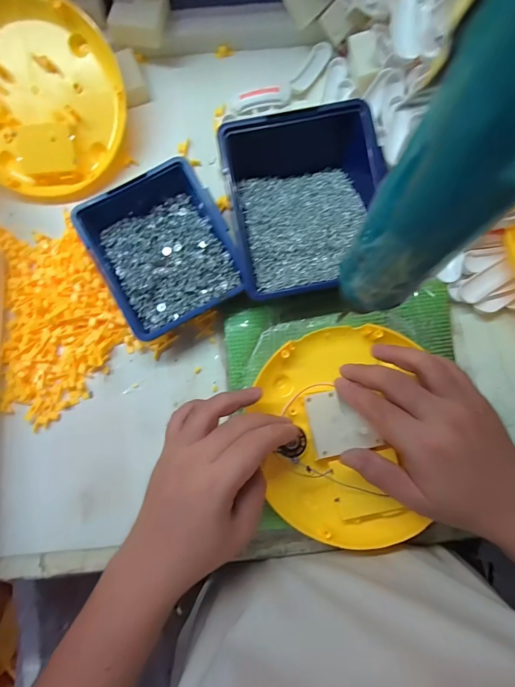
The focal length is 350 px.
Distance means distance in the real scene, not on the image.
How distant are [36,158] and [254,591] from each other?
1.594 ft

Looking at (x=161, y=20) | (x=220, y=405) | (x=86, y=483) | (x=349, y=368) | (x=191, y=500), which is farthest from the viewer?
(x=161, y=20)

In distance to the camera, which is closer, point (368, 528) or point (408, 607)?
point (408, 607)

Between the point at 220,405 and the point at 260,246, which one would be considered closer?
the point at 220,405

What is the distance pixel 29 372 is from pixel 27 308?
6.5 cm

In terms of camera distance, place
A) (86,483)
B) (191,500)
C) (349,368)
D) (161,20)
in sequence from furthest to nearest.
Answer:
(161,20), (86,483), (349,368), (191,500)

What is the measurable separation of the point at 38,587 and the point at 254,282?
1.621 feet

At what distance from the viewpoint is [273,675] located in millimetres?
217

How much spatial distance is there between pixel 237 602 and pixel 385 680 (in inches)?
5.57

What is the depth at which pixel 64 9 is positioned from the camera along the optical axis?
0.344 metres

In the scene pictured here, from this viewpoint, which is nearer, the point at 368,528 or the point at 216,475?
the point at 216,475

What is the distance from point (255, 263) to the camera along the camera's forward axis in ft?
1.079

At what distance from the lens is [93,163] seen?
1.288 ft

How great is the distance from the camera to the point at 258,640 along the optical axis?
0.248 metres

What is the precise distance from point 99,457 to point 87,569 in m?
0.100

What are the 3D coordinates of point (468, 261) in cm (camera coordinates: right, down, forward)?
(21.6, -8.4, 35.8)

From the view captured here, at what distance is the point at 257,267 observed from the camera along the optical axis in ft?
1.078

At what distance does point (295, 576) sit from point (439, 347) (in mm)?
247

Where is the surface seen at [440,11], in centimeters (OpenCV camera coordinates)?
(17.9, -32.3, 33.9)

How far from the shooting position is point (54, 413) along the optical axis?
34.9 centimetres

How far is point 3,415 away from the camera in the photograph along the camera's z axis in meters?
0.347

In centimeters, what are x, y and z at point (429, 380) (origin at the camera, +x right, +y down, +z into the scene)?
(12.8, 2.8, 26.0)

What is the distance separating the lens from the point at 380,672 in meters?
0.199
